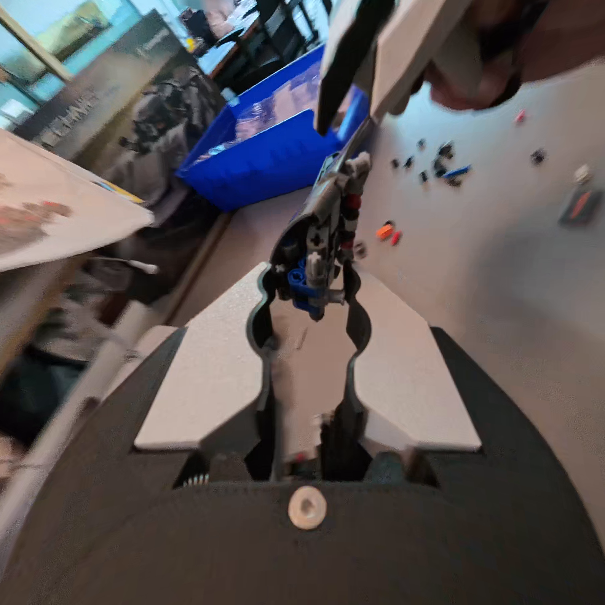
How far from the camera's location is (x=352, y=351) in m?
0.264

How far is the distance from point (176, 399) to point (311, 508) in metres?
0.039

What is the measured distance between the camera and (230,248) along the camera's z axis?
487 millimetres

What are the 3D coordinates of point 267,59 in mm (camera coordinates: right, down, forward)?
(-239, -1664, 2063)

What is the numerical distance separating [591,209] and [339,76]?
0.212 metres

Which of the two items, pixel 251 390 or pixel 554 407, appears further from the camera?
pixel 554 407

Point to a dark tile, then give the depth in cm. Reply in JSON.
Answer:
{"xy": [579, 206], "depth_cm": 22.0}

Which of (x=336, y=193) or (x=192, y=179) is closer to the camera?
(x=336, y=193)

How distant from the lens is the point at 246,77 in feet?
6.893

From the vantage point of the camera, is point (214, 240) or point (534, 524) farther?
point (214, 240)

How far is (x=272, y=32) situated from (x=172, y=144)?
2.002 meters

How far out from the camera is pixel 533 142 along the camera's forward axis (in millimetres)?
278

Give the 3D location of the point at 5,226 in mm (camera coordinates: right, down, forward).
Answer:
(-287, -74, 302)

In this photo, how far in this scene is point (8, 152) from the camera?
13.97 inches

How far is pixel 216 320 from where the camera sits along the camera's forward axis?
0.096 m

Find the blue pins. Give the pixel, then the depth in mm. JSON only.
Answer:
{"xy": [301, 281], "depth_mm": 124}

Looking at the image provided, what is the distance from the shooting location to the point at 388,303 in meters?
0.103

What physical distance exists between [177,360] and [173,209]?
1.628ft

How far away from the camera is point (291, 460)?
22.9 cm
